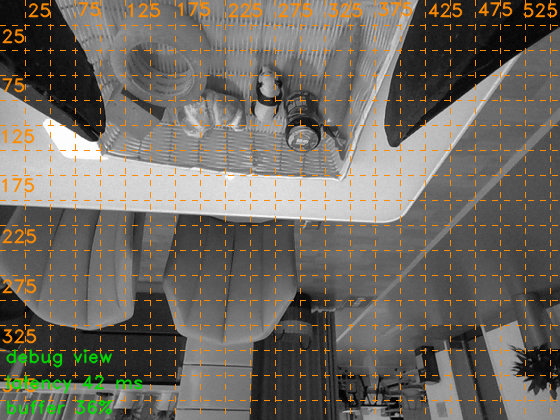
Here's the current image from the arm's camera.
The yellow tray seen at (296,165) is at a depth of 55.4 centimeters.
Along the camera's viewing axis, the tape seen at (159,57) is 45.0 centimeters out.
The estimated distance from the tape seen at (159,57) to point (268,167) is 21.6 centimeters.
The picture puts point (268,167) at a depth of 55.2 centimeters.
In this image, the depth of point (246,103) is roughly 51.1 centimeters.
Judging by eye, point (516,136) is 160.4 centimeters from the camera.
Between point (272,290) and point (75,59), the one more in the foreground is point (75,59).
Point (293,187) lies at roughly 72.0 centimeters from the camera.
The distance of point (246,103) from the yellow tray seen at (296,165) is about 12.2 centimeters.
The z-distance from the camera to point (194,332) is 101.7 centimeters.
